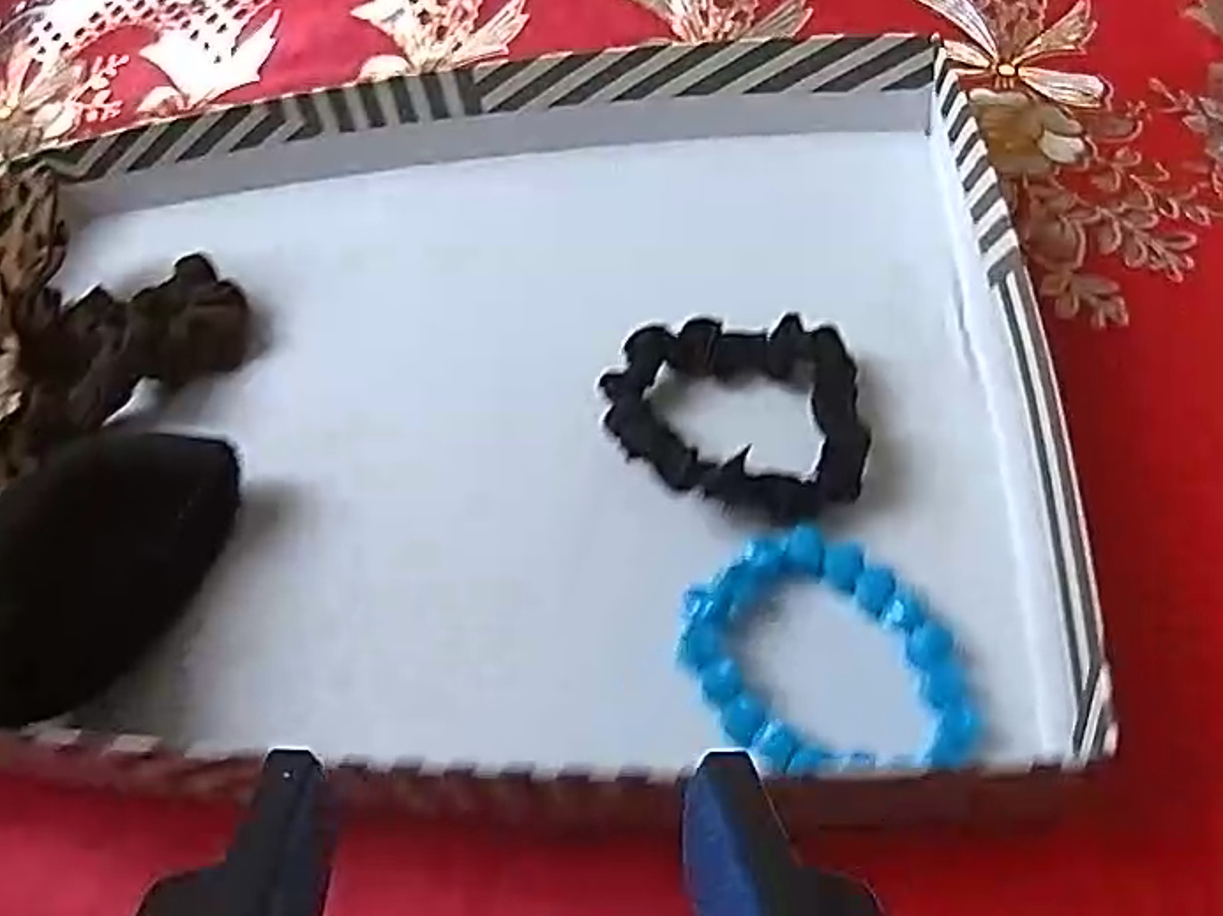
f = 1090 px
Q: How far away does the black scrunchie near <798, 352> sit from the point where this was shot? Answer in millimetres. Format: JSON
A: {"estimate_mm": 259}
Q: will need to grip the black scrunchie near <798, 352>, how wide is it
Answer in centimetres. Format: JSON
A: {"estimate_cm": 6.1}
